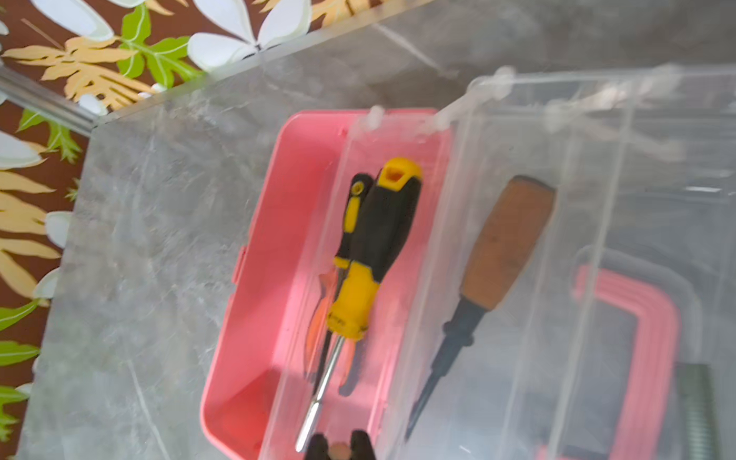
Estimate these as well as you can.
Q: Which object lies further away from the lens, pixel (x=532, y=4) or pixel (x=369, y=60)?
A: Pixel (x=369, y=60).
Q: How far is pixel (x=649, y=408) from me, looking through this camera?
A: 22.1 cm.
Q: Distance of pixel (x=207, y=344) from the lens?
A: 39.1 cm.
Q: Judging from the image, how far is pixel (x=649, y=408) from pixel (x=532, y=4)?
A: 29.2 cm.
